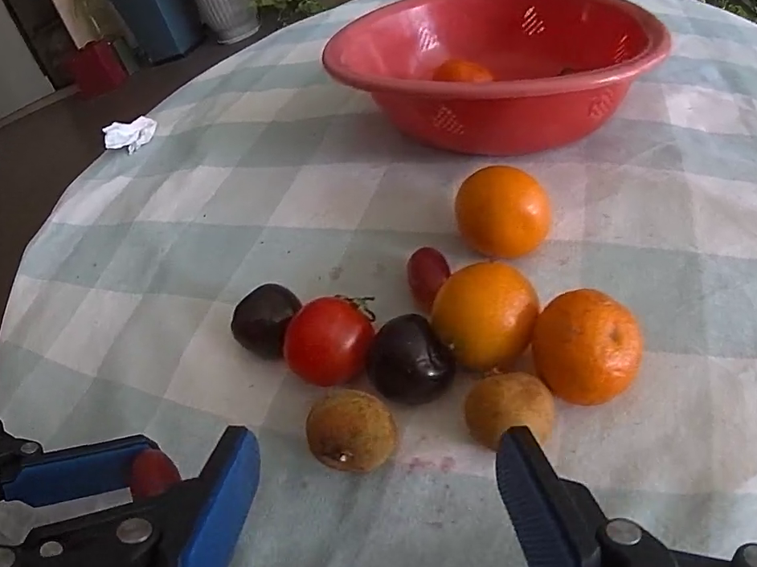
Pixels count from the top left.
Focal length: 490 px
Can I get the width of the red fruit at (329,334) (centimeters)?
About 3.0 centimeters.
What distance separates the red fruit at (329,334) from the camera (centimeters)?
About 17.0 centimeters.
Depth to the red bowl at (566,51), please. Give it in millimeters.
About 282 millimeters.
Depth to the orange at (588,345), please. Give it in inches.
About 5.4 inches.
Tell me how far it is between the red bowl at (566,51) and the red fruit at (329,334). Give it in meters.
About 0.260 meters.
